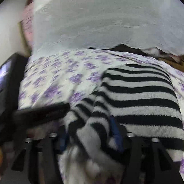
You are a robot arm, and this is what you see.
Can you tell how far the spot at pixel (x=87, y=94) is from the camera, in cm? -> Estimated at 21.8 cm.
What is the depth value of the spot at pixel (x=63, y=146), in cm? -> About 6.6 cm from the camera.
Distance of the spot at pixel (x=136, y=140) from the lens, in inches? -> Its depth is about 2.5 in.
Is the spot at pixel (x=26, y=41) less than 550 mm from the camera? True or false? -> False.
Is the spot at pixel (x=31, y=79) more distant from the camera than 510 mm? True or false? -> False.
